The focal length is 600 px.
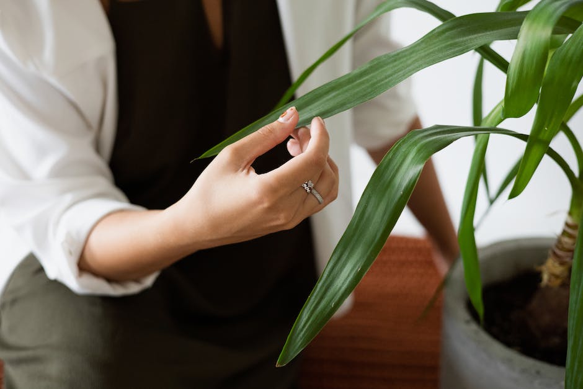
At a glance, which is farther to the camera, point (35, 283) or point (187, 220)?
point (35, 283)

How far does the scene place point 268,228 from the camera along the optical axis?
1.76 ft

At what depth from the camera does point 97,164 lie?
2.62ft

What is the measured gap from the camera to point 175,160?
0.86 m

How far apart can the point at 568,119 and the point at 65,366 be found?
622mm

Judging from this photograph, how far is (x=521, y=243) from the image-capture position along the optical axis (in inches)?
30.9

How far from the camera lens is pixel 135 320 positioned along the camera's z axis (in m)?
0.76

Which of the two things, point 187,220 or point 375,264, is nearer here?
point 187,220

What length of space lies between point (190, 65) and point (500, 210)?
40.5 inches

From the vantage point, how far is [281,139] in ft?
1.64

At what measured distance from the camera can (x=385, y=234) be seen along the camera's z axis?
39cm

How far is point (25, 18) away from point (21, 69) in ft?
0.20

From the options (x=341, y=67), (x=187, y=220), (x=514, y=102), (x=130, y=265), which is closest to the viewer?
(x=514, y=102)

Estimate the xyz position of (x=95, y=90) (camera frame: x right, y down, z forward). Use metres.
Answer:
(-0.26, -0.13, 0.79)

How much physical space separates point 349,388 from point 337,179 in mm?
634

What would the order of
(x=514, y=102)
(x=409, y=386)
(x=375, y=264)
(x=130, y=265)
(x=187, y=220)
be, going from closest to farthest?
(x=514, y=102)
(x=187, y=220)
(x=130, y=265)
(x=409, y=386)
(x=375, y=264)

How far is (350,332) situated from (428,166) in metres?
0.38

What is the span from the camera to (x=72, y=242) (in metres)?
0.72

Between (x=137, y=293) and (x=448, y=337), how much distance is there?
15.6 inches

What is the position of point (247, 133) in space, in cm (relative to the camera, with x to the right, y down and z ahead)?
(-4, -5, 54)

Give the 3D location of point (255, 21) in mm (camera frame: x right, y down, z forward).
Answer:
(-50, -239, 831)

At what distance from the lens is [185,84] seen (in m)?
0.85

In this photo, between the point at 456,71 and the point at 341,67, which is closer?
the point at 341,67
